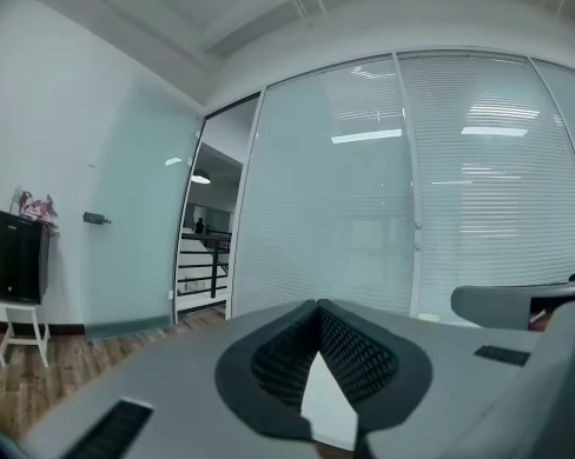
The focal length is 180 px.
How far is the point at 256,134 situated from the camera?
4.251ft

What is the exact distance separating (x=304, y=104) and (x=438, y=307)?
149.2cm

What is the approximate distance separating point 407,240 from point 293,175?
739mm

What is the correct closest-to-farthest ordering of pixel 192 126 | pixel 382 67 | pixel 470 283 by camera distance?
pixel 470 283, pixel 382 67, pixel 192 126

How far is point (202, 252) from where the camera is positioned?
8.125ft

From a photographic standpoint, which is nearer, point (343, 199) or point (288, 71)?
point (343, 199)

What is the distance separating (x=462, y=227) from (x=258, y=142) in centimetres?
140.7

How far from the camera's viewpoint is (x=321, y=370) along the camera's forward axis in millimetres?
378

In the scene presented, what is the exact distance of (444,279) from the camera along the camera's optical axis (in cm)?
61.7

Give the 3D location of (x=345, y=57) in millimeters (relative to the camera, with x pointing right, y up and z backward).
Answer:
(405, 1318, -935)

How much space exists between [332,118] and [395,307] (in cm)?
113.9

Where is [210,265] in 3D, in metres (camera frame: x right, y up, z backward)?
(-1.128, -0.534, -2.549)

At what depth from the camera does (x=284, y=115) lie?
117.0 cm

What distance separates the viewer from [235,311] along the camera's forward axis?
4.002ft

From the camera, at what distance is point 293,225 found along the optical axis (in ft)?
3.39

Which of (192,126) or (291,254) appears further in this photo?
(192,126)

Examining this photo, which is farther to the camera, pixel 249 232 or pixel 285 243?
pixel 249 232

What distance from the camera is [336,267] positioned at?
883 mm

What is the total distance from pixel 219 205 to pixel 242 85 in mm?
2484

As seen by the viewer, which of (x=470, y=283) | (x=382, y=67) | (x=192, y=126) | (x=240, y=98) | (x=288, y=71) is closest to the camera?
(x=470, y=283)

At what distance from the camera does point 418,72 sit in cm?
67.7

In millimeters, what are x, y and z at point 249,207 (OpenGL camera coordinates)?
(-269, 149, -1232)

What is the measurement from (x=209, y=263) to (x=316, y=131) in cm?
238.0
